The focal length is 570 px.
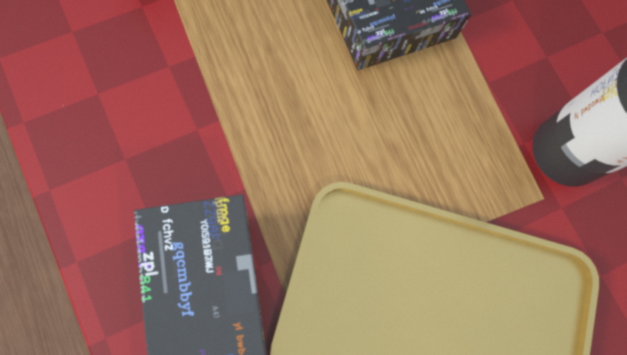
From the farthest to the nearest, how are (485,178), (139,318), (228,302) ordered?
(485,178)
(139,318)
(228,302)

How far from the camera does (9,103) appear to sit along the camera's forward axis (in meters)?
0.433

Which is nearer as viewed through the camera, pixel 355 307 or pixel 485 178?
pixel 355 307

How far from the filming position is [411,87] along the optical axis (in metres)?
0.460

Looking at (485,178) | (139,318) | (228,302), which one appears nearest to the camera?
(228,302)

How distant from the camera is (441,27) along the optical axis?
1.446 ft

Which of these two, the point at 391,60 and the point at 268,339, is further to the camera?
the point at 391,60

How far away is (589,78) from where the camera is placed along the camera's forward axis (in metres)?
0.476

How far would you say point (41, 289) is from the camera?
1113 mm

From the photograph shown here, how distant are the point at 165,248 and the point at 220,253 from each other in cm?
3.3

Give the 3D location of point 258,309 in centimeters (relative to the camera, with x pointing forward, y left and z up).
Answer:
(33.3, 3.2, -7.7)

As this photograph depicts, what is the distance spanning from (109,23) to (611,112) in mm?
371

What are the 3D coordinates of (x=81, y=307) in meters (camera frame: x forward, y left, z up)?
(0.398, 0.161, -0.090)

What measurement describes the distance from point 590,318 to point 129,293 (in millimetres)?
329

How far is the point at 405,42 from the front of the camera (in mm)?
441

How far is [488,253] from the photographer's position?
42.6 cm

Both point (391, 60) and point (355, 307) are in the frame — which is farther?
point (391, 60)

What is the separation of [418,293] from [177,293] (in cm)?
17.6

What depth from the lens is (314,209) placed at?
1.365ft

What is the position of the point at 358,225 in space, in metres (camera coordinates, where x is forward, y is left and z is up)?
(0.424, -0.033, -0.036)

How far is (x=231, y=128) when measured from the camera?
439mm

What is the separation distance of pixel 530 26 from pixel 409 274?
23.9 cm

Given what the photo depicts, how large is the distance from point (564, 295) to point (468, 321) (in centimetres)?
7.6
